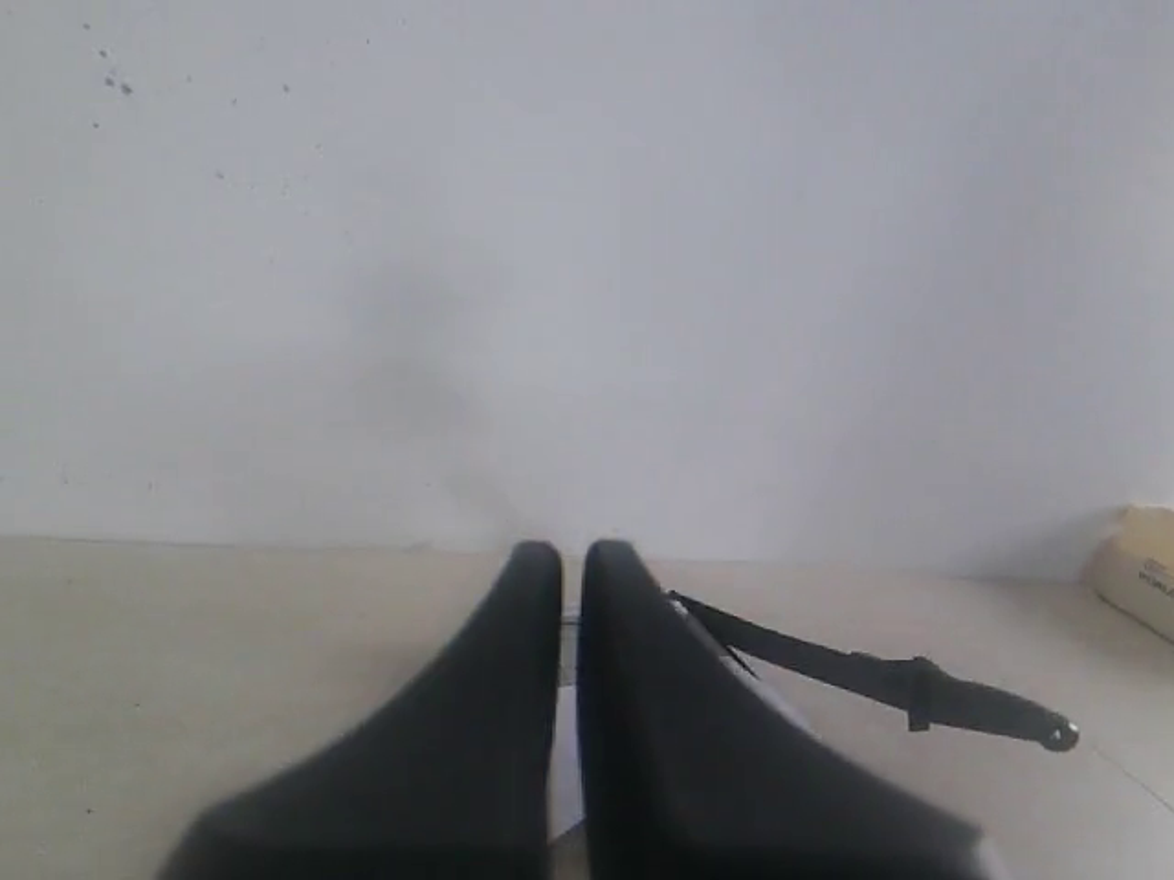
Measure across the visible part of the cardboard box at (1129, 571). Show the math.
Physical span ≈ 14.9 cm
Edges: (1129, 508), (1129, 613)
Apparent span = 613 - 508 = 105 px
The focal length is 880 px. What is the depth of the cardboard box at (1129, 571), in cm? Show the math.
Depth = focal length × physical span / apparent span = 880 × 14.9 / 105 = 124.9 cm
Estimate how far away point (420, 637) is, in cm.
66.2
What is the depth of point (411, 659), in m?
0.634
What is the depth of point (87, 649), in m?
0.542
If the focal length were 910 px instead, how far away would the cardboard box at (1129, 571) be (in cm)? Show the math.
Depth = focal length × physical span / apparent span = 910 × 14.9 / 105 = 129.1 cm
